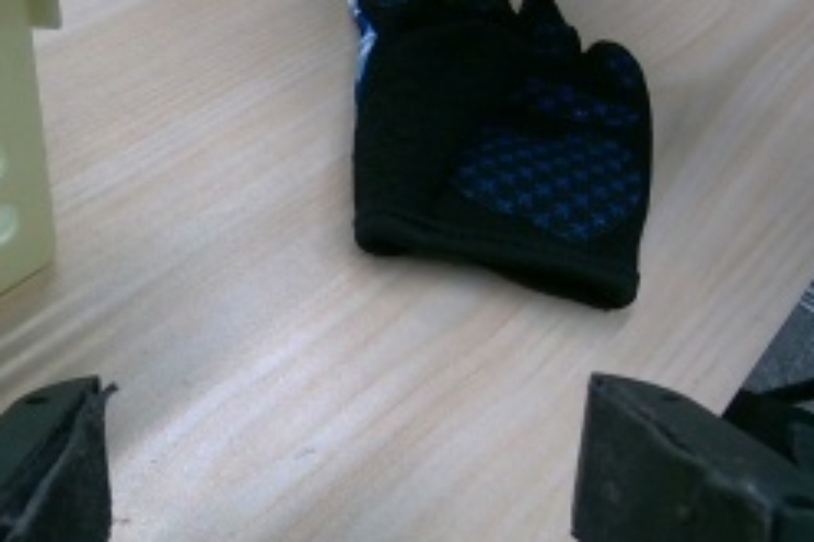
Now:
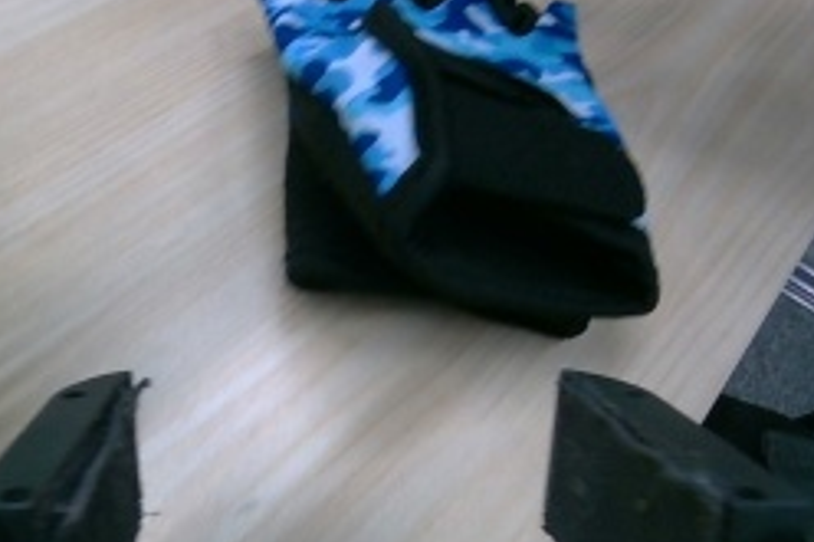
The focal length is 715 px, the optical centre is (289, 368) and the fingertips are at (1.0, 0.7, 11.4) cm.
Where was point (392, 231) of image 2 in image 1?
[448, 207]
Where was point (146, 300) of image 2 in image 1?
[214, 260]
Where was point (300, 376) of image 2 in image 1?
[356, 334]
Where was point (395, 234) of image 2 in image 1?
[452, 209]
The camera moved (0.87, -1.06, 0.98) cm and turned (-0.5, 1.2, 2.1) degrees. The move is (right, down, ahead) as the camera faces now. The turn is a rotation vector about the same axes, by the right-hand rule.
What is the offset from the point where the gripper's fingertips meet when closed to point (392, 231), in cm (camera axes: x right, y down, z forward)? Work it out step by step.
Same point in image 1: (448, 207)
Lens distortion: small
Without the rotation = (448, 207) rotated by (0.5, -1.2, -2.1) degrees = (427, 196)
Disparity in x = 427 − 392 = 35 px
Pixels from centre = 427 − 289 = 138 px
Depth = (focal length × move right − pixels from centre × move ahead) / disparity = (715 × 0.87 − 138 × 0.98) / 35 = (622.05 − 135.24) / 35 = 486.81 / 35 = 13.9 cm
Right of the camera = (x − centre x) × depth / focal length = (392 − 289) × 13.9 / 715 = 2.0 cm
Down from the camera = (y − centre y) × depth / focal length = (231 − 368) × 13.9 / 715 = -2.7 cm
From the fingertips = (right, down, depth) − fingertips = (2.0, -2.7, 13.9) − (1.0, 0.7, 11.4) = (1.0, -3.4, 2.5) cm
Between the fingers? no
